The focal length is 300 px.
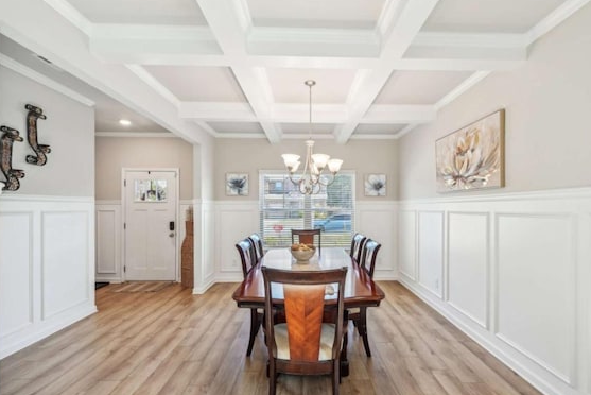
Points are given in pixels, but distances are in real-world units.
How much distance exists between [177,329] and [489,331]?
309 cm

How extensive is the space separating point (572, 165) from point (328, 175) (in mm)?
3719

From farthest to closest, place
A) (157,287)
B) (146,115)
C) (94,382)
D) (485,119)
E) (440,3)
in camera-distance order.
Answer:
1. (157,287)
2. (146,115)
3. (485,119)
4. (94,382)
5. (440,3)

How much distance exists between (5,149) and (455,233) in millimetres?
4413

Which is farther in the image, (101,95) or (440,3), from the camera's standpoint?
(101,95)

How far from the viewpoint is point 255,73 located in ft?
9.42

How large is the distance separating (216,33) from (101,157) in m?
4.26

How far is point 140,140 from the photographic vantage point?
17.3ft

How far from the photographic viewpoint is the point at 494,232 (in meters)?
2.65

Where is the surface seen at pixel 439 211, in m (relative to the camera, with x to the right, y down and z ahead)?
(1.83, 0.18, 3.76)

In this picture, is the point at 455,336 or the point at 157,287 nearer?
the point at 455,336

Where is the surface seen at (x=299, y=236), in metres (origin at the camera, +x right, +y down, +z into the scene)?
(0.07, 0.53, 4.11)

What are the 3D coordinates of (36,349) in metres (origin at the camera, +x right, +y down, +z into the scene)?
(-2.36, 1.40, 2.88)

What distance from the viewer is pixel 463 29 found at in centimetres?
222

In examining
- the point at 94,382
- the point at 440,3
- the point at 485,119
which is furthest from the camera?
the point at 485,119

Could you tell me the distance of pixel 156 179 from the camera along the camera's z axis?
5.30 metres

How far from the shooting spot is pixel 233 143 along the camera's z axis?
17.7 feet

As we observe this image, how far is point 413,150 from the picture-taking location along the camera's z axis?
15.5 feet

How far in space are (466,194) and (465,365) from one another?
64.8 inches

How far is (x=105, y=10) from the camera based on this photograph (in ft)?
7.05

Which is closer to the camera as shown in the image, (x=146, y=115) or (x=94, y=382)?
(x=94, y=382)

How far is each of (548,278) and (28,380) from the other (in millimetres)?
3905

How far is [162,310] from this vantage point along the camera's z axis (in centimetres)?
388
